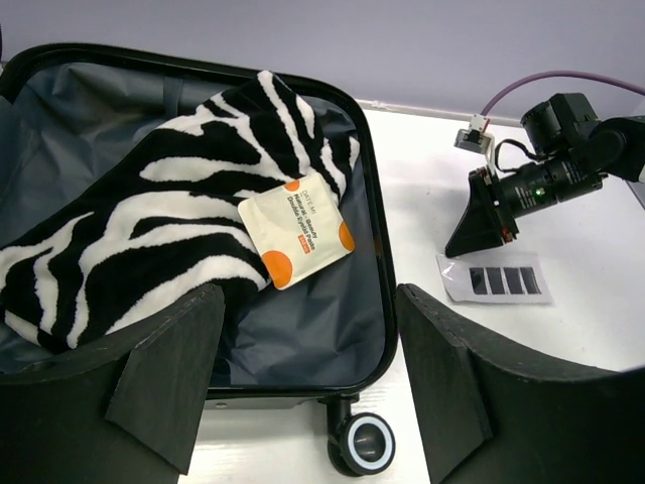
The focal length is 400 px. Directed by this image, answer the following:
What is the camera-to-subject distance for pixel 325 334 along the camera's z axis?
439 millimetres

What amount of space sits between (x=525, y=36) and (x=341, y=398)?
655 mm

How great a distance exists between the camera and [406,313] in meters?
0.139

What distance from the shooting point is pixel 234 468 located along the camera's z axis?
1.217 ft

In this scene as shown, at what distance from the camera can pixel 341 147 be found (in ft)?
1.576

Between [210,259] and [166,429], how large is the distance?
257 mm

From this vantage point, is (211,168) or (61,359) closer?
(61,359)

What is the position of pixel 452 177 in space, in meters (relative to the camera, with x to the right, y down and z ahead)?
(0.213, -0.117, 0.663)

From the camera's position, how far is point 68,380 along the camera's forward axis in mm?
62

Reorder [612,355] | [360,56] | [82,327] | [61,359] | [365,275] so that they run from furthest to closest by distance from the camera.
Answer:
[360,56]
[612,355]
[365,275]
[82,327]
[61,359]

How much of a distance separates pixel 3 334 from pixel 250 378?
237mm

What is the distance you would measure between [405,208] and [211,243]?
1.108ft

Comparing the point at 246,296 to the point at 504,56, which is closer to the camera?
the point at 246,296

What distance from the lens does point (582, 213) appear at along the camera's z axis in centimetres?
68.6

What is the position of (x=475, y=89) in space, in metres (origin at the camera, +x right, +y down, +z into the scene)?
(0.283, -0.299, 0.740)

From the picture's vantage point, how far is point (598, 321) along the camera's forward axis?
56.4 cm

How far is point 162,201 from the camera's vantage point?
15.54 inches

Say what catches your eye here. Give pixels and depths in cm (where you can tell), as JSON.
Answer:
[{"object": "white ring", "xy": [362, 443]}, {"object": "zebra-print cloth", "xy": [151, 212], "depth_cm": 38.1}]
